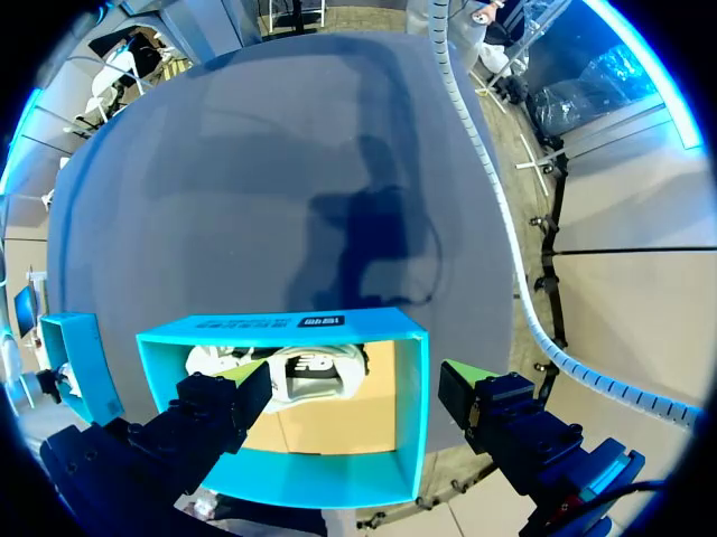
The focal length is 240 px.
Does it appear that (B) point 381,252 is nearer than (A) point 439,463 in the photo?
Yes

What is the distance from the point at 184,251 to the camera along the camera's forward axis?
34.4 cm

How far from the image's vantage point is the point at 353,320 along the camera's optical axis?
0.936 feet

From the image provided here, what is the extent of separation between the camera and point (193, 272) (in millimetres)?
346

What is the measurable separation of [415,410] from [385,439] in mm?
186

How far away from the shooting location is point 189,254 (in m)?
0.345

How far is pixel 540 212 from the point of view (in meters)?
1.219

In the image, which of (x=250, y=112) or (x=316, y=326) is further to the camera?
(x=250, y=112)

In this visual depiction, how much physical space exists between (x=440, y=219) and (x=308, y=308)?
25.5cm

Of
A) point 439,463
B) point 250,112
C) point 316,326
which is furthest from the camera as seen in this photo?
point 439,463

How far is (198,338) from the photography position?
216mm

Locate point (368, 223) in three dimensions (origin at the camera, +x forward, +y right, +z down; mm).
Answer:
(359, 17, -78)

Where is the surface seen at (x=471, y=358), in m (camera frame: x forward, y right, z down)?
(0.375, 0.207, 0.154)

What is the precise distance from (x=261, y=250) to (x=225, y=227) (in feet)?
0.260

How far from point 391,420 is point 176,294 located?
0.456 meters

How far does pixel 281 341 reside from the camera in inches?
8.64

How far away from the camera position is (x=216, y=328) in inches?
10.31

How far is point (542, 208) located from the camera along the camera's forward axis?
1220 mm

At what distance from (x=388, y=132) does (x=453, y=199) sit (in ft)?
0.532

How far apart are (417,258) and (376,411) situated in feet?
0.887

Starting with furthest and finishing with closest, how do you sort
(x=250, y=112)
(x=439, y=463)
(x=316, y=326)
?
(x=439, y=463)
(x=250, y=112)
(x=316, y=326)

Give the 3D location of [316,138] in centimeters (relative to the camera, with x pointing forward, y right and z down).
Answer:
(35.1, -6.8, -23.0)
